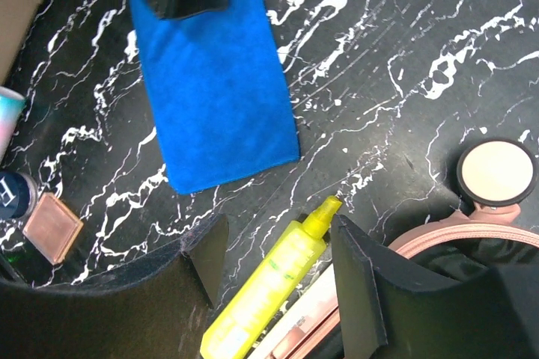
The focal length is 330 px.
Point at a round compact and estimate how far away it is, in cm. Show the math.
Position in the image: (497, 167)
Opposite edges: (494, 139), (500, 205)
Size in the image = √((500 - 494)² + (205 - 139)²) = 66 px
True size ≈ 5.1 cm
Distance from the camera = focal length · true size / size in the image = 330 · 5.1 / 66 = 25.5 cm
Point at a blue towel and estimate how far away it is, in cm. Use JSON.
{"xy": [217, 89], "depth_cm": 34.6}
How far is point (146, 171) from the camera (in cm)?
38.8
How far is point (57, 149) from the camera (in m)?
0.424
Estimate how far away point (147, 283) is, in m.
0.070
